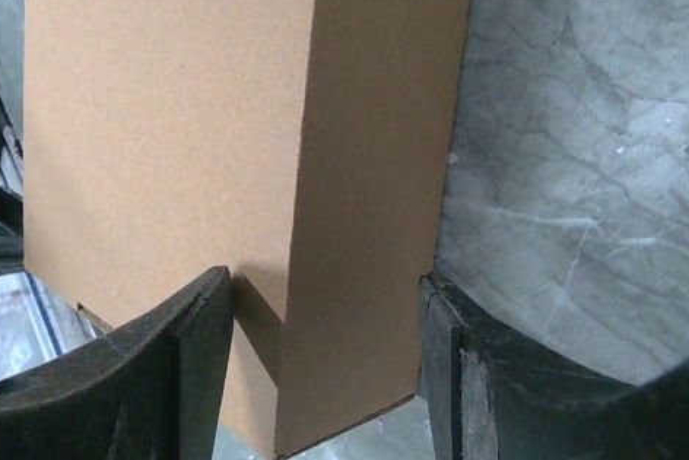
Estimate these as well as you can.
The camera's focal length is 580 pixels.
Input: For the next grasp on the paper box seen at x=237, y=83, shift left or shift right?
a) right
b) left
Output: b) left
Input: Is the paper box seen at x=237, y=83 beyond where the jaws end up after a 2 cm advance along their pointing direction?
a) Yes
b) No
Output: a) Yes
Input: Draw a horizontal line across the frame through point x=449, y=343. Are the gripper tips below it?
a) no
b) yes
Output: a) no
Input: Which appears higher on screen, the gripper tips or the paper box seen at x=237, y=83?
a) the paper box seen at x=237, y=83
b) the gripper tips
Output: a) the paper box seen at x=237, y=83
